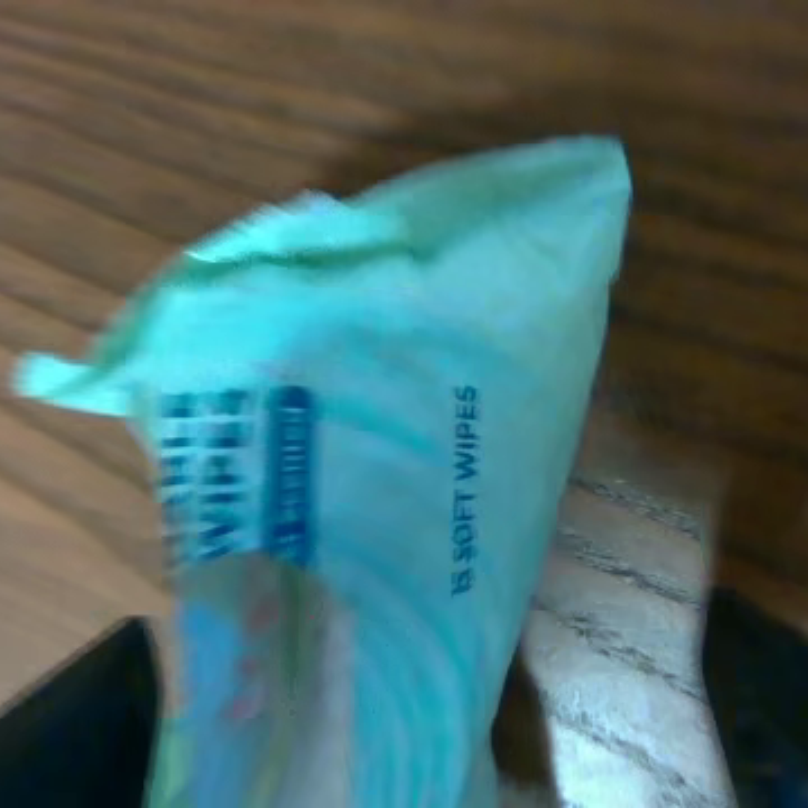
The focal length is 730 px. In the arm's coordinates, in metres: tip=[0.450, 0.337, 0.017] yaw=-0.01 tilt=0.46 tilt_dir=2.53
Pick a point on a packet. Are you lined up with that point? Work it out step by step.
Packet: pixel (340, 366)
Spot straight below the gripper: (404, 668)
Offset right in the image ≈ -0.001 m
Offset up in the image ≈ 0.041 m
Image right, in the arm's axes = (cos(yaw), sin(yaw)) = (cos(-0.01), sin(-0.01)) = (1.000, -0.010)
Image up, in the arm's axes = (-sin(yaw), cos(yaw)) = (0.010, 1.000)
Move = offset right × image right + offset up × image up = -0.001 × (1.000, -0.010) + 0.041 × (0.010, 1.000) = (-0.001, 0.041) m
New position = tip + move = (0.450, 0.337) + (-0.001, 0.041) = (0.449, 0.378) m
Distance to move = √((-0.001)² + 0.041²) = 0.041 m
Lined up (within 0.02 m)? 0.041 ≥ 0.02, so no
